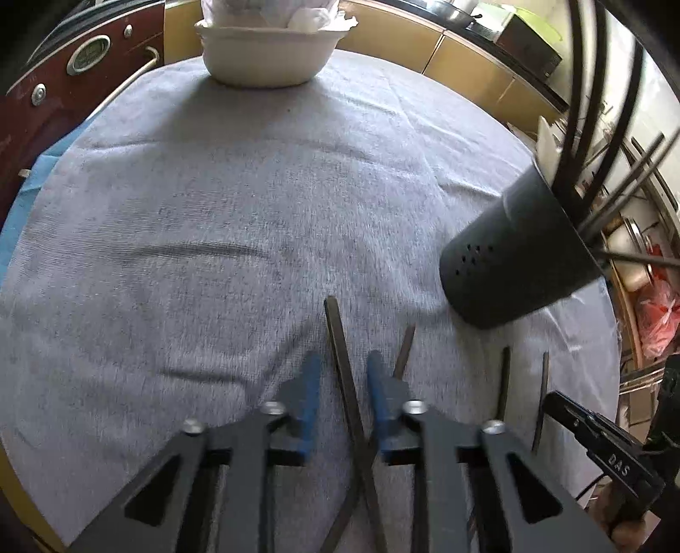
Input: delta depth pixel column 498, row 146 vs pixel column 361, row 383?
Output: Pixel column 498, row 146 sits 19.0 centimetres further back.
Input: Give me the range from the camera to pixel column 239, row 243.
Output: That's 13.4 centimetres.
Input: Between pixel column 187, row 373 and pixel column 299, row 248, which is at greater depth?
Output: Probably pixel column 299, row 248.
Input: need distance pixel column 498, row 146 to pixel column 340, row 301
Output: About 38.9 centimetres, straight-line.
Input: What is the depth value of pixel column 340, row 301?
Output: 13.7 centimetres.
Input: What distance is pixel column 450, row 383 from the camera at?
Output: Looks like 13.6 centimetres.
